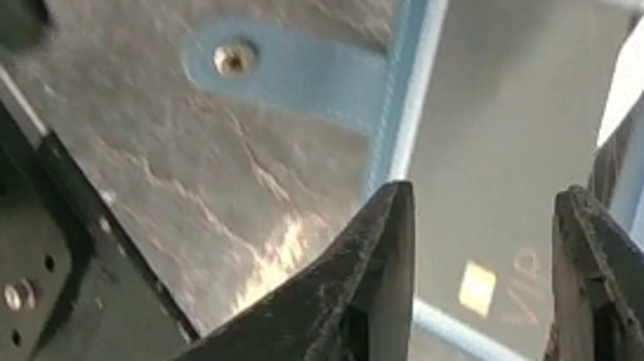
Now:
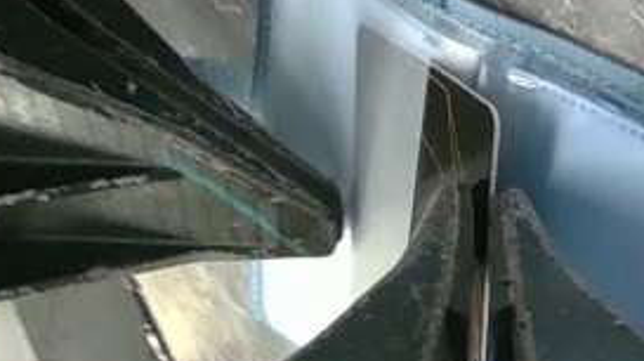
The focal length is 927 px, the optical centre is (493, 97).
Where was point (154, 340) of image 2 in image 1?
out of view
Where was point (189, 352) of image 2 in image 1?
out of view
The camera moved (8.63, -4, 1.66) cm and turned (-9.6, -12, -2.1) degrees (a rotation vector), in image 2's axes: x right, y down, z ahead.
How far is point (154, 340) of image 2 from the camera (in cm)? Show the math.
In image 1: out of view, so can't triangulate
Estimated depth ≈ 30.2 cm
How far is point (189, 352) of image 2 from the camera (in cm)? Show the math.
In image 1: out of view, so can't triangulate
Estimated depth ≈ 28.3 cm
